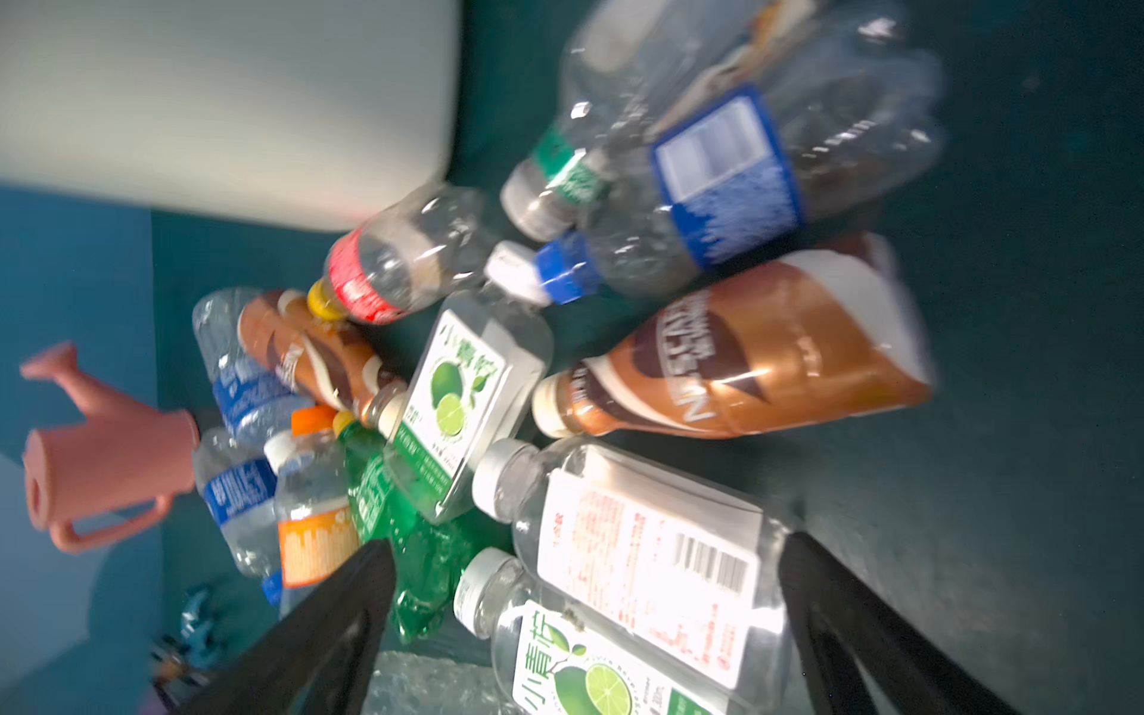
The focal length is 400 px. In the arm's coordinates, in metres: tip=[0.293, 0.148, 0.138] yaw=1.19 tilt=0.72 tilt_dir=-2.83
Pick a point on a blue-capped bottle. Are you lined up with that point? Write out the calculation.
Blue-capped bottle: at (824, 132)
Going straight down, the gripper lands at: (691, 449)
Gap right in the picture ≈ 0.058 m
Gap up in the picture ≈ 0.111 m
Picture right, in the arm's axes = (cos(yaw), sin(yaw)) = (cos(1.19), sin(1.19)) = (0.372, 0.928)
Picture up, in the arm's axes = (-sin(yaw), cos(yaw)) = (-0.928, 0.372)
Move = gap right * picture right + gap up * picture up = 0.058 * (0.372, 0.928) + 0.111 * (-0.928, 0.372) = (-0.081, 0.095) m
New position = tip + move = (0.293, 0.148) + (-0.081, 0.095) = (0.212, 0.243) m
Length of the move = sqrt((-0.081)^2 + 0.095^2) = 0.125 m
Lined up (within 0.02 m)? 0.125 >= 0.02, so no
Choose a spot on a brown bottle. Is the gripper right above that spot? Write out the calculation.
Brown bottle: at (792, 346)
Going straight down, the gripper lands at: (691, 449)
Gap right in the picture ≈ 0.046 m
Gap up in the picture ≈ 0.046 m
Picture right, in the arm's axes = (cos(yaw), sin(yaw)) = (cos(1.19), sin(1.19)) = (0.372, 0.928)
Picture up, in the arm's axes = (-sin(yaw), cos(yaw)) = (-0.928, 0.372)
Move = gap right * picture right + gap up * picture up = 0.046 * (0.372, 0.928) + 0.046 * (-0.928, 0.372) = (-0.026, 0.060) m
New position = tip + move = (0.293, 0.148) + (-0.026, 0.060) = (0.267, 0.208) m
Length of the move = sqrt((-0.026)^2 + 0.060^2) = 0.065 m
Lined up (within 0.02 m)? 0.065 >= 0.02, so no
